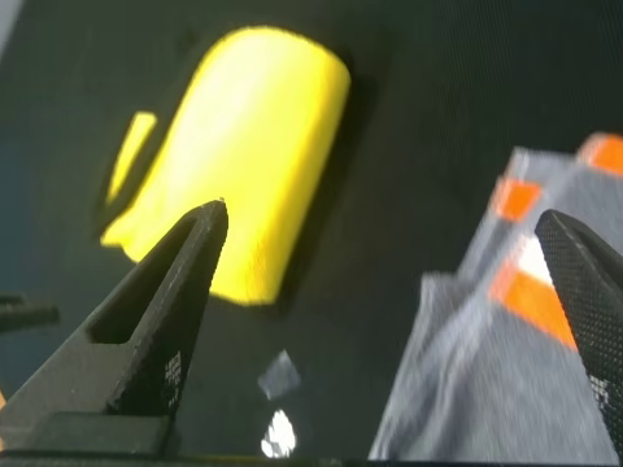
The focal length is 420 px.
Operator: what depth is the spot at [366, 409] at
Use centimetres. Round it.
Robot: Maybe 22 cm.
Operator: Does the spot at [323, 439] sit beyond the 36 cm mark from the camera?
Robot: No
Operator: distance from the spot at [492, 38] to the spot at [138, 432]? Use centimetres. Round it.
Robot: They're about 24 cm apart.
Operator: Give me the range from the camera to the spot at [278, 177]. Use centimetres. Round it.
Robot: It's 23 cm away.
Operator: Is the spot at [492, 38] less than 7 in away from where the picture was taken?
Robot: No
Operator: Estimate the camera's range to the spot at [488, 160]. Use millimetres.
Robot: The spot at [488, 160] sits about 211 mm away.
